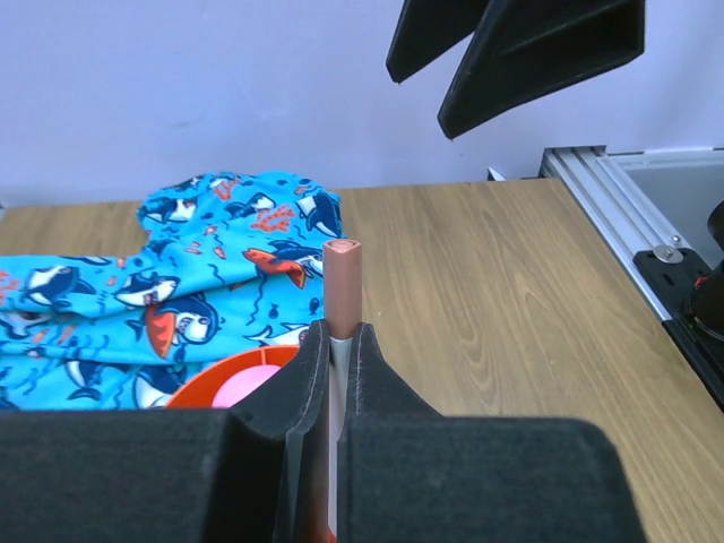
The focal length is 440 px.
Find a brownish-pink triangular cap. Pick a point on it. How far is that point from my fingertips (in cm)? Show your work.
Where the fingertips would meet: pixel (345, 332), depth ≈ 14.9 cm
Brownish-pink triangular cap: pixel (344, 272), depth ≈ 13.6 cm
Ahead = object depth - fingertip depth = 13.6 - 14.9 = -1.3 cm
Right of the fingertips ≈ 0.0 cm
Down from the fingertips ≈ -2.0 cm
Straight-line distance = sqrt(ahead^2 + right^2 + down^2) = sqrt((-1.3)^2 + 0.0^2 + (-2.0)^2) = 2.4 cm
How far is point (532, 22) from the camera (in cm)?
16.4
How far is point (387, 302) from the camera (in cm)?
44.1
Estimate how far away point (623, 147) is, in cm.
64.1
